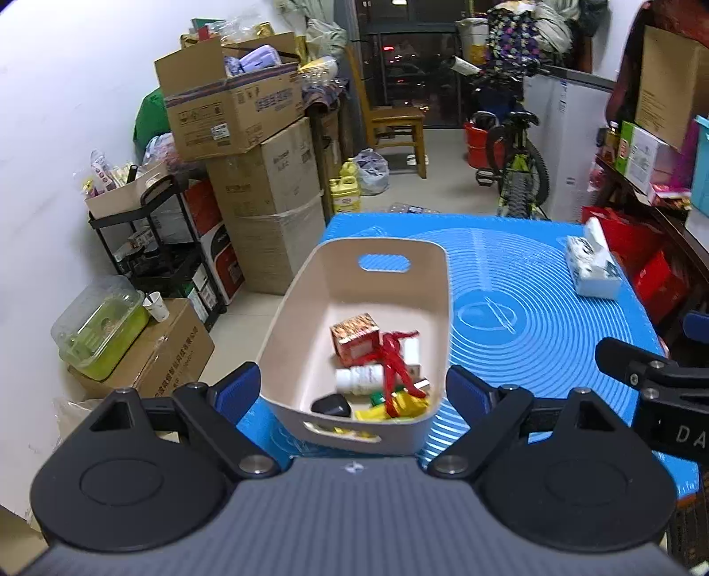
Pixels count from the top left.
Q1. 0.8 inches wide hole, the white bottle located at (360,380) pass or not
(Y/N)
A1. N.

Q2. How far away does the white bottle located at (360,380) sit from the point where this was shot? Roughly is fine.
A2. 16 inches.

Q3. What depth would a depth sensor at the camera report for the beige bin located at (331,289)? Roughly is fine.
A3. 22 inches.

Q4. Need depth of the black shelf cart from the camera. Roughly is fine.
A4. 41 inches.

